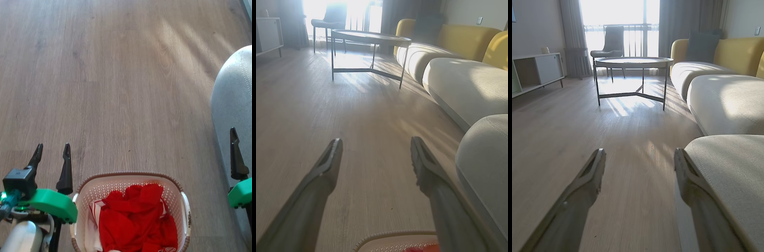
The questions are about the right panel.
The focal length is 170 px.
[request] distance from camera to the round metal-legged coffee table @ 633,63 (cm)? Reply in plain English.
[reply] Along the camera's viewing axis, the round metal-legged coffee table @ 633,63 is 154.1 cm out.
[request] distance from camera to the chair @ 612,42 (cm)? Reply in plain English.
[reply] Along the camera's viewing axis, the chair @ 612,42 is 343.9 cm out.
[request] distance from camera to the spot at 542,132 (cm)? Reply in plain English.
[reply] Along the camera's viewing axis, the spot at 542,132 is 136.1 cm out.
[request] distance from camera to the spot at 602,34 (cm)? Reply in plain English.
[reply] Along the camera's viewing axis, the spot at 602,34 is 373.0 cm out.
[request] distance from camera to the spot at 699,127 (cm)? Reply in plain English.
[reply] Along the camera's viewing axis, the spot at 699,127 is 136.1 cm out.
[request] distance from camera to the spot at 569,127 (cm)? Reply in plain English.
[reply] Along the camera's viewing axis, the spot at 569,127 is 143.6 cm out.
